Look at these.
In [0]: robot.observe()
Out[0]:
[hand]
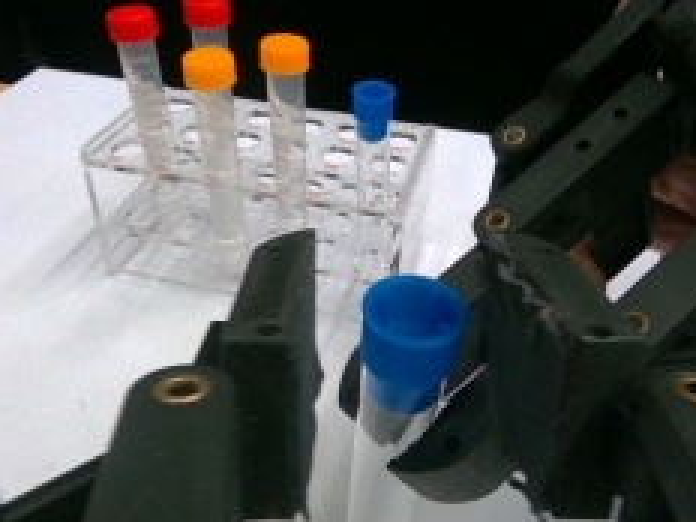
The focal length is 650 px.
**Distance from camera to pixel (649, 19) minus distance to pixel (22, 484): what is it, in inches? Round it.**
approximately -4 inches

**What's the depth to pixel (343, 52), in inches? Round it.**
approximately 37 inches

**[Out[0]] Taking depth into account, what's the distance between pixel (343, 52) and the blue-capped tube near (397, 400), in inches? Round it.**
approximately 35 inches

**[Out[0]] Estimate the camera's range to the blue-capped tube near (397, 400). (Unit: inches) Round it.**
approximately 4 inches

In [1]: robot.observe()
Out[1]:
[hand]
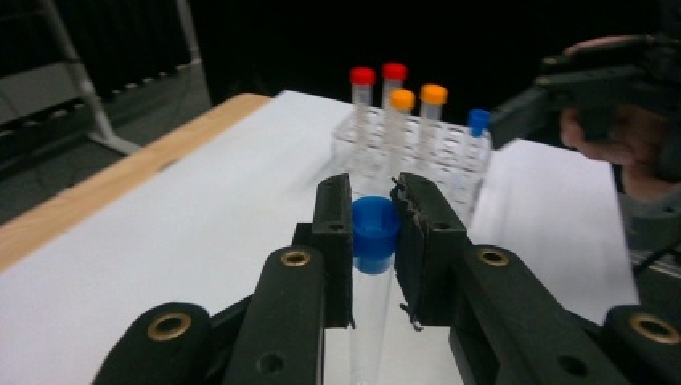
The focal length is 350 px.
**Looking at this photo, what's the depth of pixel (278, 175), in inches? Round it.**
approximately 17 inches

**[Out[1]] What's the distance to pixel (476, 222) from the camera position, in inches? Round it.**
approximately 14 inches

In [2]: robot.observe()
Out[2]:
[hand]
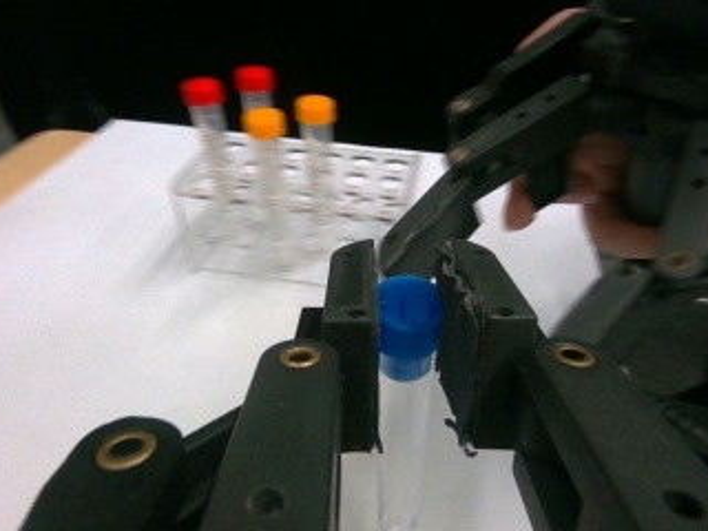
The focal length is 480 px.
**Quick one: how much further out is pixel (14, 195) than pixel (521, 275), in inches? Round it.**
approximately 3 inches

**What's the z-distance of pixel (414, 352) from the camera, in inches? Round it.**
approximately 4 inches

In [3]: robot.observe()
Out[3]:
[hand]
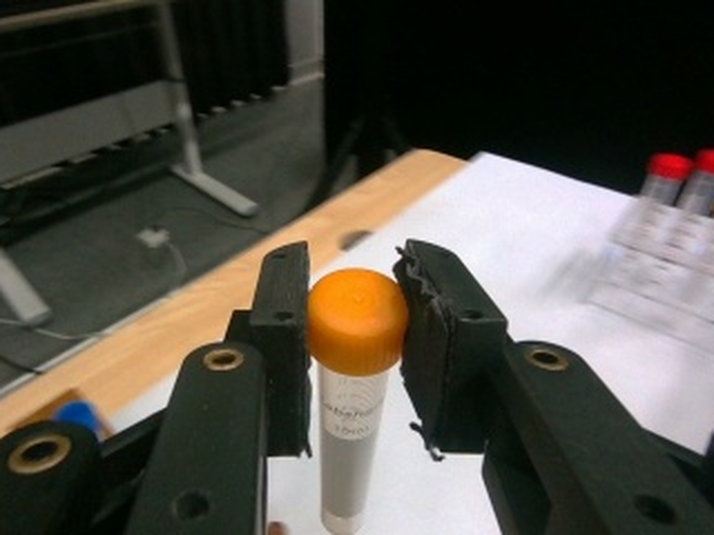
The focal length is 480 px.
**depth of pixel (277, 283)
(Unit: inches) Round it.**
approximately 3 inches

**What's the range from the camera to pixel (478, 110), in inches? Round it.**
approximately 49 inches

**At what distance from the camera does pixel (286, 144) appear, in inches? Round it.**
approximately 84 inches

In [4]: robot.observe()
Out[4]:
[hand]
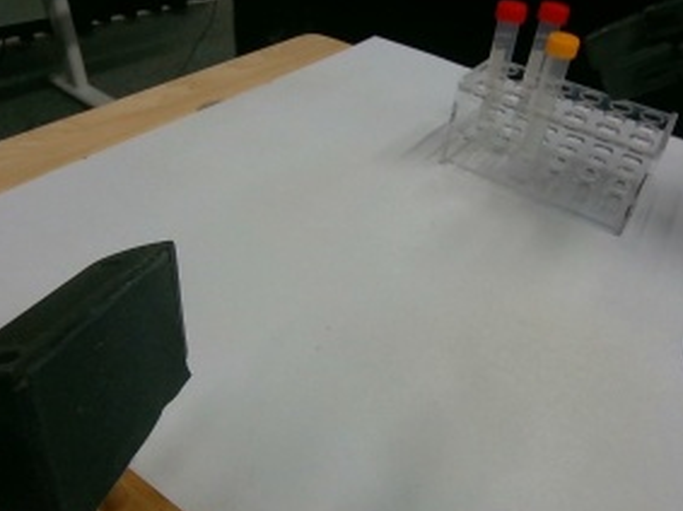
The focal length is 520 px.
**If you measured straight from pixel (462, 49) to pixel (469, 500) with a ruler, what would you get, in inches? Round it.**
approximately 41 inches

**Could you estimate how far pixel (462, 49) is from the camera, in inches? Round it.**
approximately 43 inches

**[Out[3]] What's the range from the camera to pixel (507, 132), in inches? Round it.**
approximately 47 inches

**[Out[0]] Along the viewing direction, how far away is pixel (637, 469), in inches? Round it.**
approximately 3 inches

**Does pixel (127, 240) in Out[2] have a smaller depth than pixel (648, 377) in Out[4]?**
nope

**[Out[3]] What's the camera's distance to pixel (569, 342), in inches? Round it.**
approximately 16 inches

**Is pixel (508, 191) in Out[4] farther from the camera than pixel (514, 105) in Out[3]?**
nope

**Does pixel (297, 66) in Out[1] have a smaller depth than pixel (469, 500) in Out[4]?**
nope

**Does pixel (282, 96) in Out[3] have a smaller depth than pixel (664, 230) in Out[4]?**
nope

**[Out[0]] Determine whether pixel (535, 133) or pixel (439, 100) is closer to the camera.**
pixel (535, 133)

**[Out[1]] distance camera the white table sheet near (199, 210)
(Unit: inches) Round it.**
approximately 15 inches

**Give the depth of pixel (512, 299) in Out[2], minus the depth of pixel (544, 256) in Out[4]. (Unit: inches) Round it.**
-11 inches

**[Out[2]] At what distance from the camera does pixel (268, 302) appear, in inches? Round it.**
approximately 13 inches

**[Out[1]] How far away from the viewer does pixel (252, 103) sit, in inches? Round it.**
approximately 25 inches

